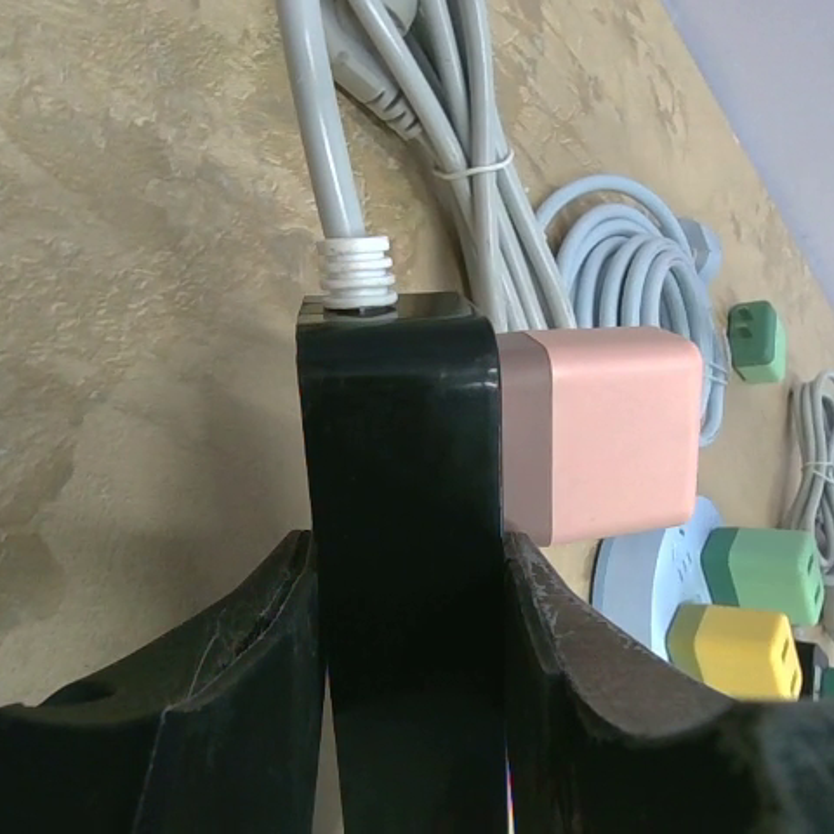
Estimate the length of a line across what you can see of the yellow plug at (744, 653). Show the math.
Physical size ≈ 5.1 cm
Opposite edges: (668, 645), (797, 659)
Apparent size = √((797 − 668)² + (659 − 645)²) = 130 px
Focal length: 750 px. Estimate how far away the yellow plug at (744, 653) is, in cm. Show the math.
Distance from the camera = focal length × physical size ÷ apparent size = 750 × 5.1 ÷ 130 = 29.4 cm
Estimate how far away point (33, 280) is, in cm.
15.0
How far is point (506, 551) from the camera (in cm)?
12.8
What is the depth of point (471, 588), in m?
0.123
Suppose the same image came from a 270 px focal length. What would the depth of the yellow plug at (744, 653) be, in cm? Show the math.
Distance from the camera = focal length × physical size ÷ apparent size = 270 × 5.1 ÷ 130 = 10.6 cm
